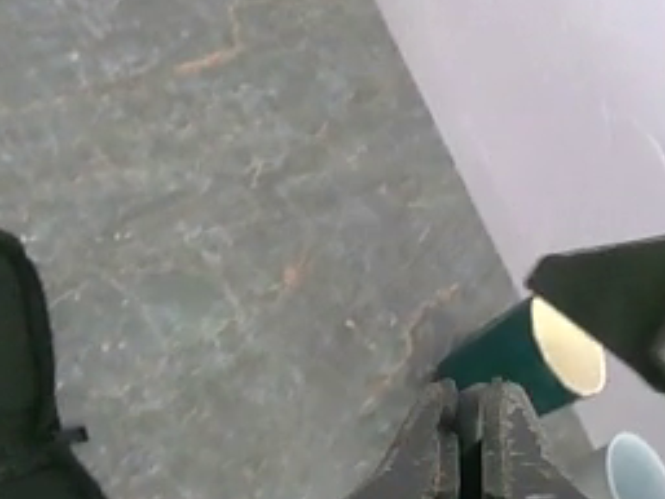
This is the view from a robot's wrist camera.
how far away is the point at (236, 464) from the camera in this shot
Give it in centimeters. Digits only. -> 61.6
how far away is the point at (658, 40) from the camera in this shot
Give it in centimeters. Digits only. -> 85.6
how far away is the point at (557, 112) from the camera in this shot
Give it in centimeters. Digits only. -> 92.2
how far away is the point at (366, 389) from the camera in this shot
Give it in centimeters. Digits only. -> 72.0
how far away is the point at (221, 84) from the camera in this shot
Give it in centimeters. Digits only. -> 77.4
how far away is the point at (231, 422) from the camera in this shot
Give it in centimeters. Digits only. -> 62.7
